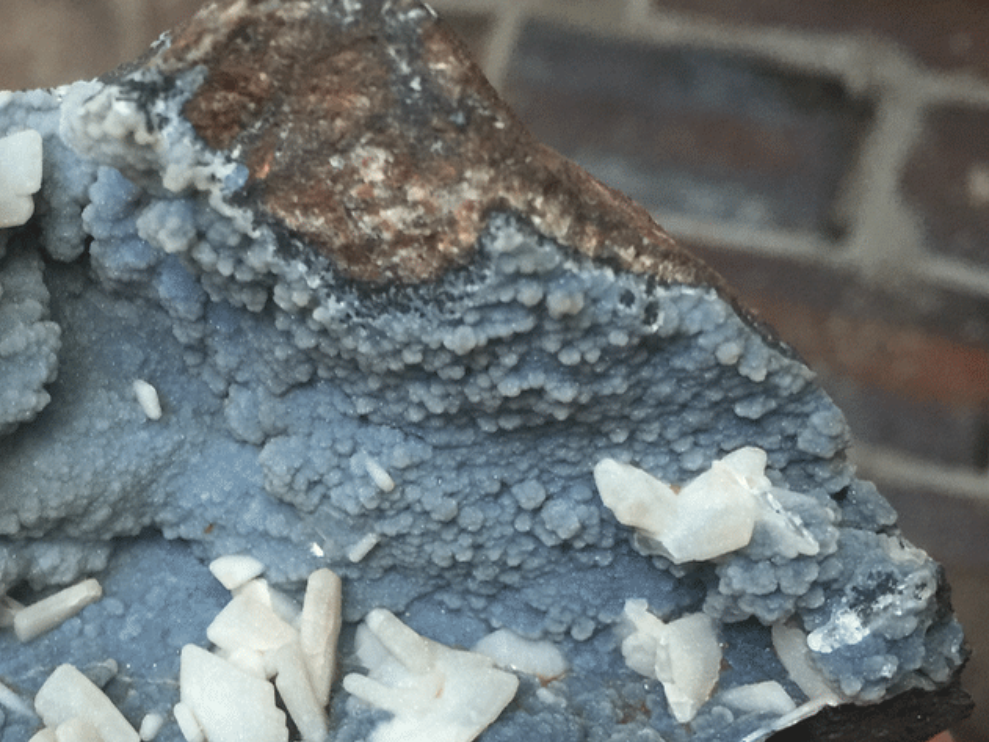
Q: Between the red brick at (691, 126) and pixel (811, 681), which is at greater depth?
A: the red brick at (691, 126)
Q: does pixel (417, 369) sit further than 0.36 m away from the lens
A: yes
